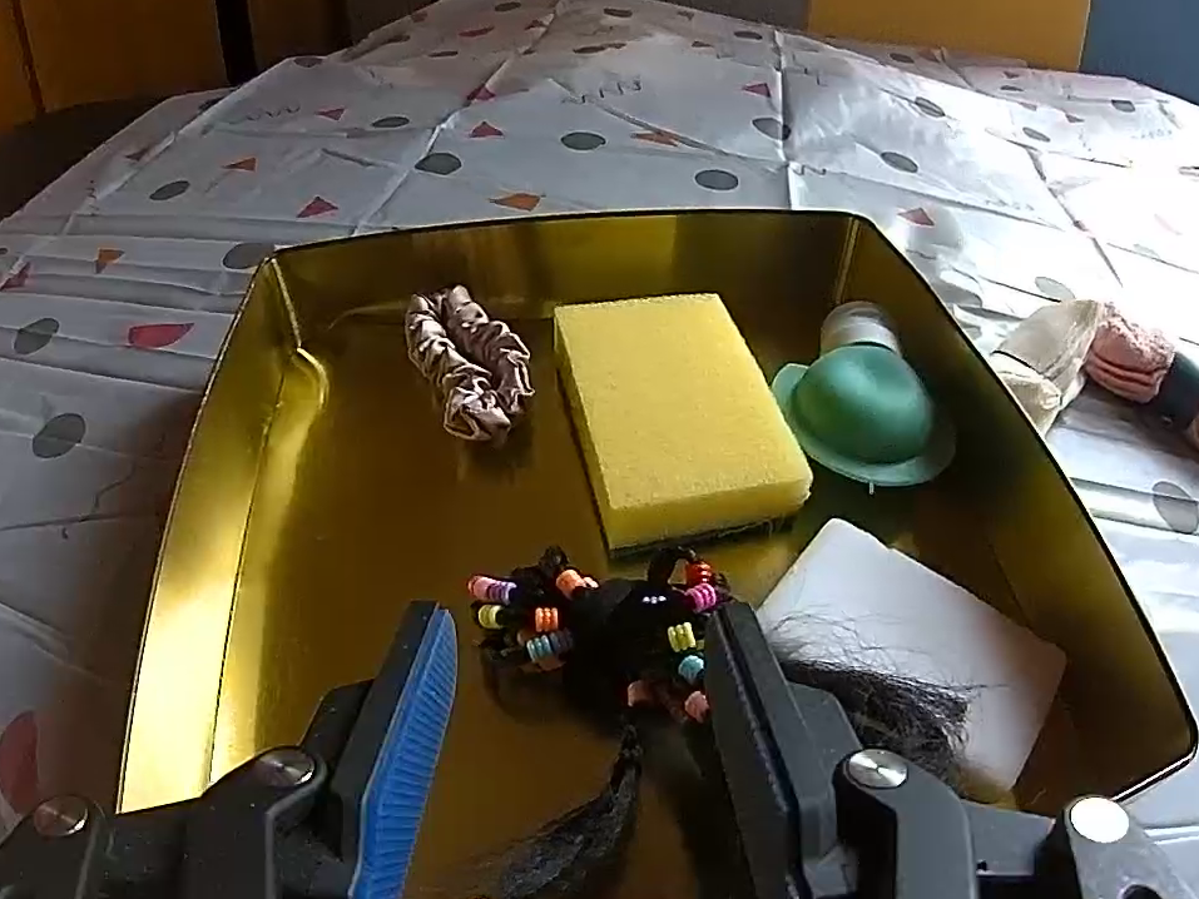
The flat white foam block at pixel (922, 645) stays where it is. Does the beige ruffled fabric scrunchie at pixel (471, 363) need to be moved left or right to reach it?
Right
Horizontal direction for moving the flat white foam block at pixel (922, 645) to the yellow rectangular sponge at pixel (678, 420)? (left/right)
Left
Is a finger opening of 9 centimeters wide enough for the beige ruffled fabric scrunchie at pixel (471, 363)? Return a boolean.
True
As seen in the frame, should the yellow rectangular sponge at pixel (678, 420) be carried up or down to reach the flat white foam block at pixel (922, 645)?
Down
